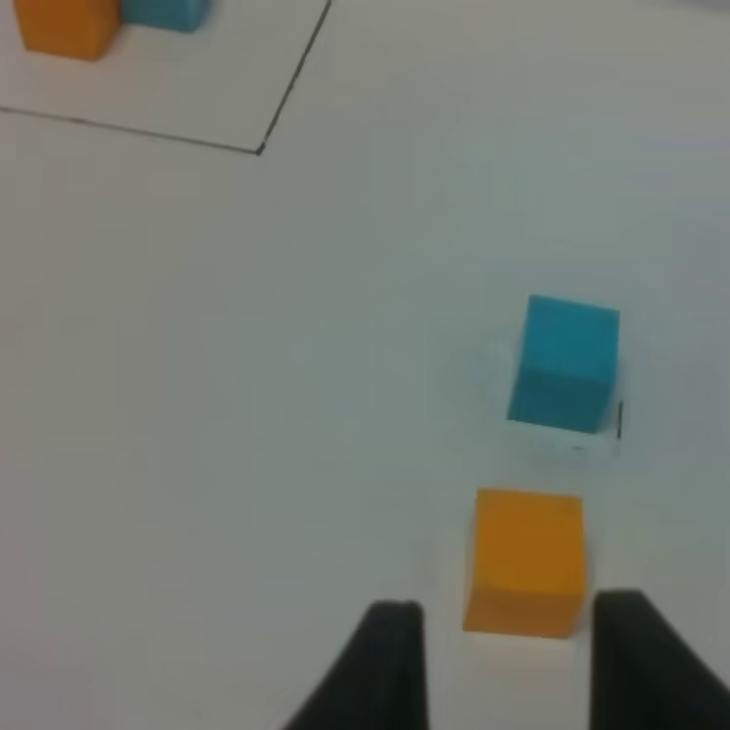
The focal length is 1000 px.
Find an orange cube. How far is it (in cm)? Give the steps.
Pixel: (527, 563)
Edges: (522, 635), (536, 493)
Apparent size = √((536 - 522)² + (635 - 493)²) = 143 px
Actual size ≈ 5.3 cm
Depth = focal length · actual size / apparent size = 1000 · 5.3 / 143 = 37.1 cm
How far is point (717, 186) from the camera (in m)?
0.562
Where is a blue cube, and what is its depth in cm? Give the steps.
Pixel: (565, 366)
Edges: (557, 426), (580, 302)
Apparent size = √((580 - 557)² + (426 - 302)²) = 126 px
Actual size ≈ 5.5 cm
Depth = focal length · actual size / apparent size = 1000 · 5.5 / 126 = 43.7 cm
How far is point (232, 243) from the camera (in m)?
0.488
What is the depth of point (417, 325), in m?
0.469
